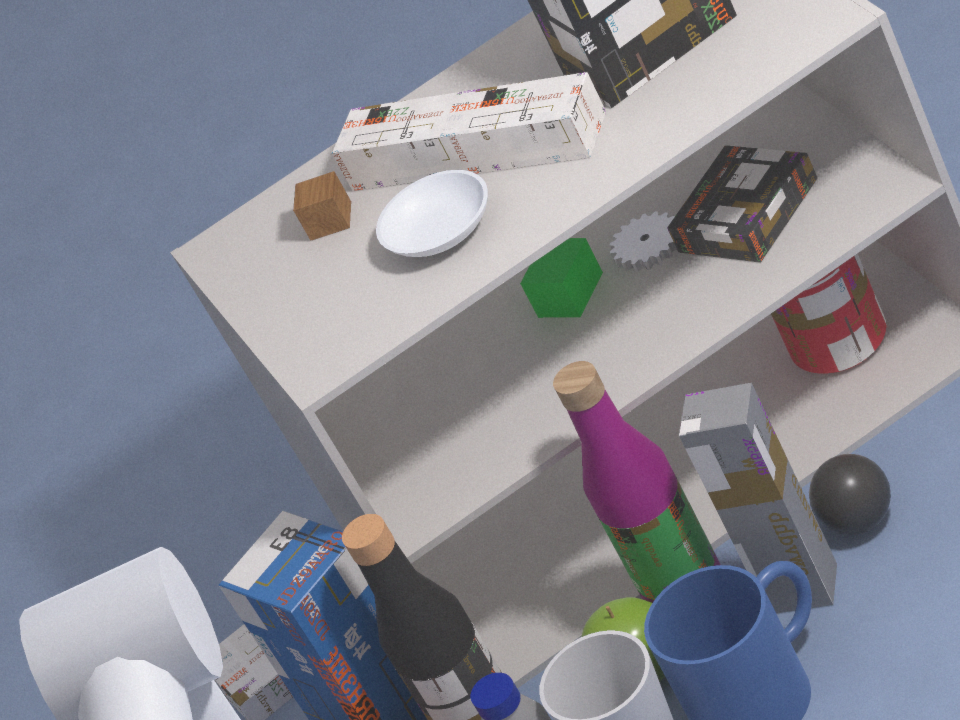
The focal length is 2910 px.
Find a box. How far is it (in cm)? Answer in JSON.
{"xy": [317, 623], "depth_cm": 193.0}
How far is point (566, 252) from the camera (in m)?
2.08
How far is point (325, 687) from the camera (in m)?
1.98
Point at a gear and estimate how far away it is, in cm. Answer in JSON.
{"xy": [643, 242], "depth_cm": 209.6}
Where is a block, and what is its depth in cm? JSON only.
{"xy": [562, 280], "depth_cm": 205.7}
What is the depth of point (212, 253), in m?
2.04
